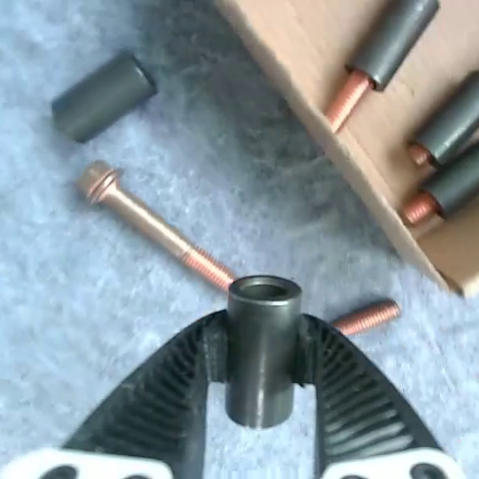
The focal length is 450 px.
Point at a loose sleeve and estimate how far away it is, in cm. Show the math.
Location: (104, 97)
Edges: (58, 129), (145, 68)
Size in pixels = sqrt((145 - 58)^2 + (129 - 68)^2) = 106 px
Physical size: about 3.8 cm
Distance = focal length * physical size / size in pixels = 450 * 3.8 / 106 = 16.1 cm
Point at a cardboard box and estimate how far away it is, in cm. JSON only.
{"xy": [375, 191], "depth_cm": 13.9}
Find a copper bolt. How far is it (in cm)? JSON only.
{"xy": [157, 228], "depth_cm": 17.6}
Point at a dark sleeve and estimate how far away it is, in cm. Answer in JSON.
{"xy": [263, 349], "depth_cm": 11.0}
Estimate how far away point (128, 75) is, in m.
0.158
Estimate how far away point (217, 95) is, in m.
0.176
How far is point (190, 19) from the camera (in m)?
0.169
